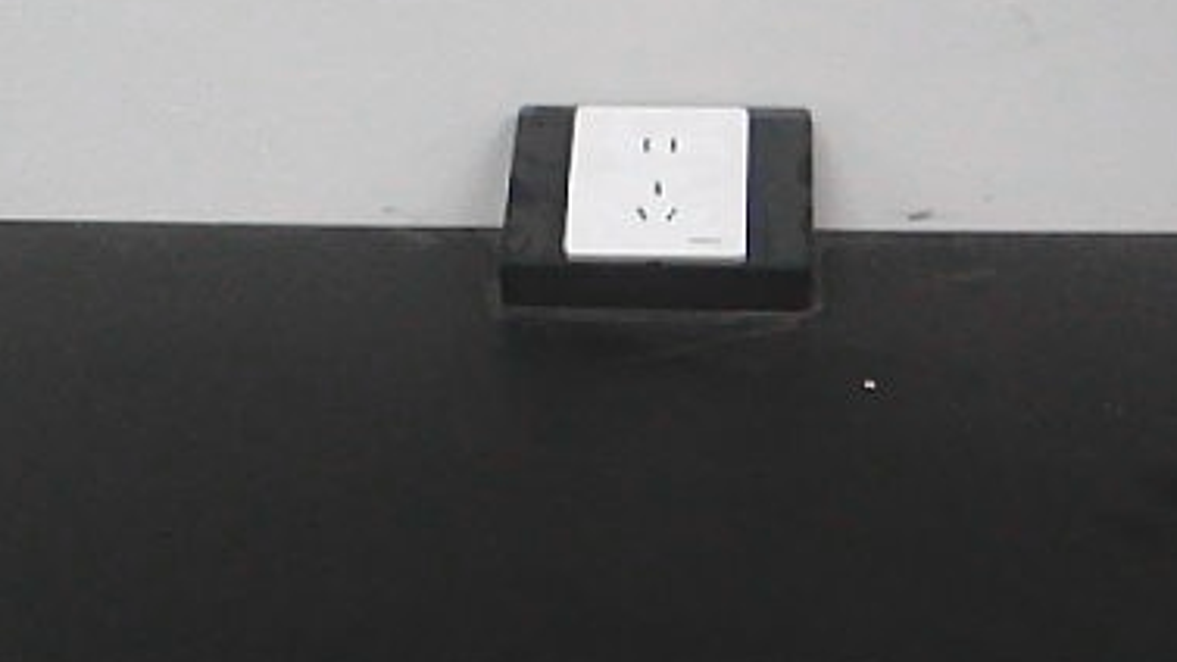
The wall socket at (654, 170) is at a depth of 0.740 m.
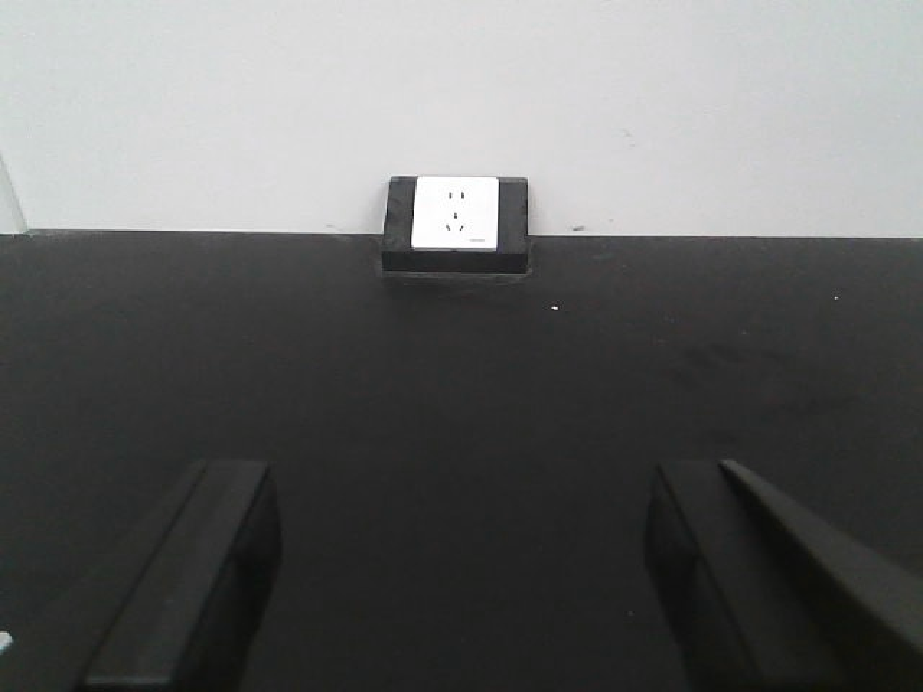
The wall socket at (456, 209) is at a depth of 0.726 m.
